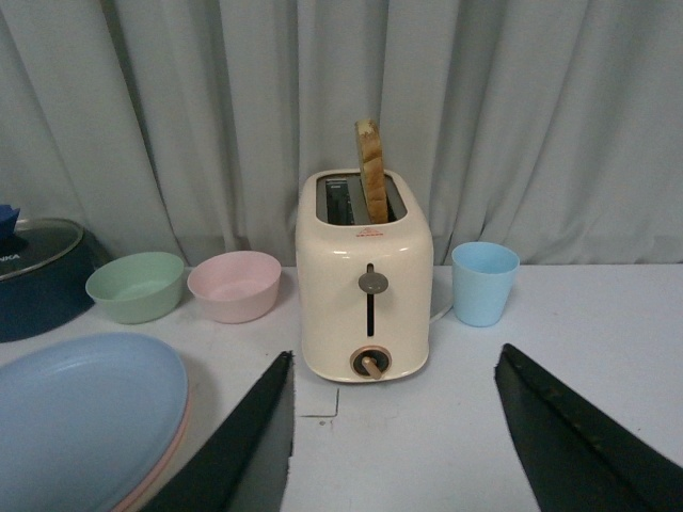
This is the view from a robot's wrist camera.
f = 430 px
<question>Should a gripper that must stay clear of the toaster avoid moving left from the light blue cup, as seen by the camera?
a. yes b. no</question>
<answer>a</answer>
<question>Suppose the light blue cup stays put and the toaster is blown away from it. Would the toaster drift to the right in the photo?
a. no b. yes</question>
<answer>a</answer>
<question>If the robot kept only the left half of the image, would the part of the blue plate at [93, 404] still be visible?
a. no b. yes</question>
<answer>b</answer>
